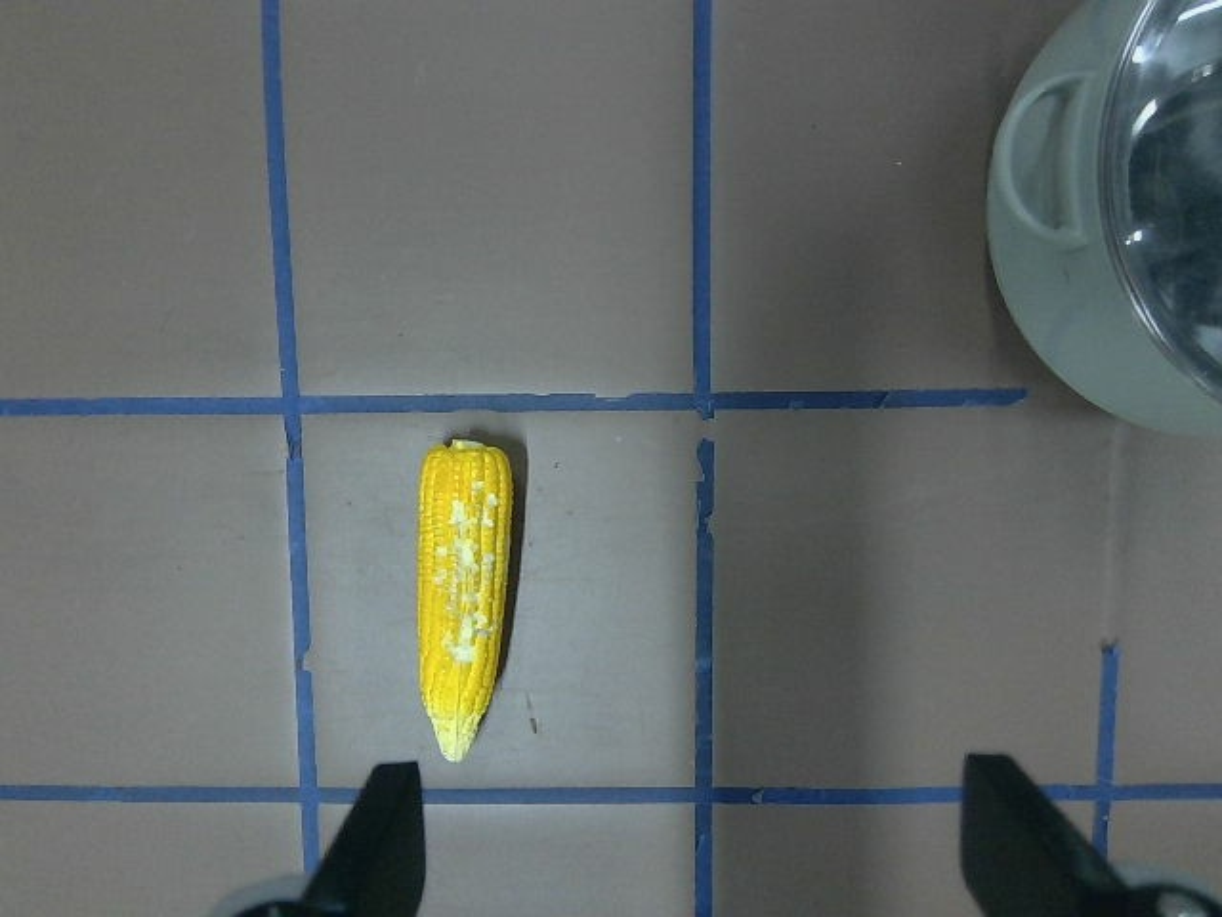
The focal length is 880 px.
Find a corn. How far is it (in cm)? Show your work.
Position in the image: (464, 478)
Edge pixels: (455, 761), (467, 442)
Size in the image = √((467 - 455)² + (761 - 442)²) = 319 px
True size ≈ 18.4 cm
Depth = focal length · true size / size in the image = 880 · 18.4 / 319 = 50.8 cm
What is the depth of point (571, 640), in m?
0.53
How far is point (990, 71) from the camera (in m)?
0.49
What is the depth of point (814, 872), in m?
0.54
